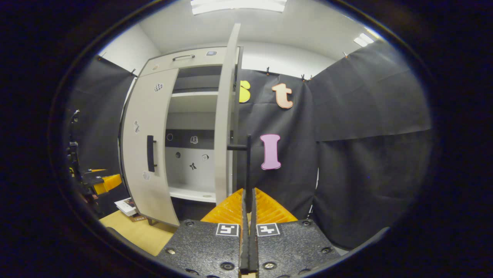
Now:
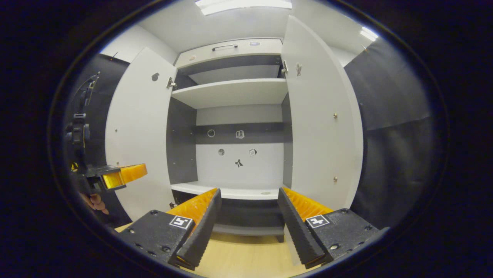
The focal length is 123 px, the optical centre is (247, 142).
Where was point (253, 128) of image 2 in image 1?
[206, 135]
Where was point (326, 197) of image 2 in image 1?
hidden
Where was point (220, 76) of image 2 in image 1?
[181, 84]
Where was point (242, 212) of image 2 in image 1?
[195, 211]
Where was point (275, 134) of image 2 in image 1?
hidden
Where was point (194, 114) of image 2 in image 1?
hidden
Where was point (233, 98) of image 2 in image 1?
[187, 107]
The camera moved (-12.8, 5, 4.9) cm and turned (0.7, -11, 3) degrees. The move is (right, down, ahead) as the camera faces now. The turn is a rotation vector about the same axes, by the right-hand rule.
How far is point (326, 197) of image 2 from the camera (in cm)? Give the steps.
In image 1: hidden, so can't triangulate
Depth: about 14.3 cm
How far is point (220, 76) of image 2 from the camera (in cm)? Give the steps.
In image 1: (181, 84)
Lens distortion: too large to triangulate
Depth: about 52.8 cm
